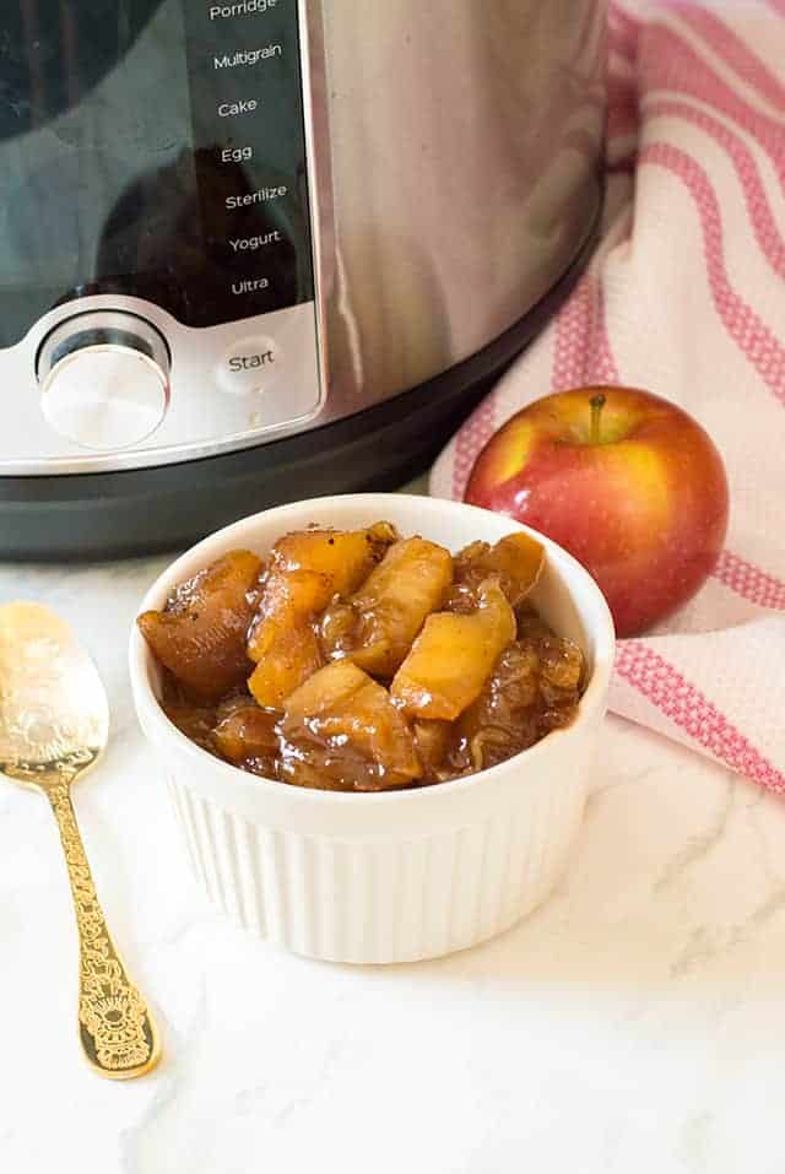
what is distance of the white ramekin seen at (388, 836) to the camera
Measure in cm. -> 45.8 cm
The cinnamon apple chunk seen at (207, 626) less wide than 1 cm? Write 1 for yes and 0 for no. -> 0
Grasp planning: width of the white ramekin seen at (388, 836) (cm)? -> 10.4 cm
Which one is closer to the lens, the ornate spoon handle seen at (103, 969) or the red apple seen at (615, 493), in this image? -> The ornate spoon handle
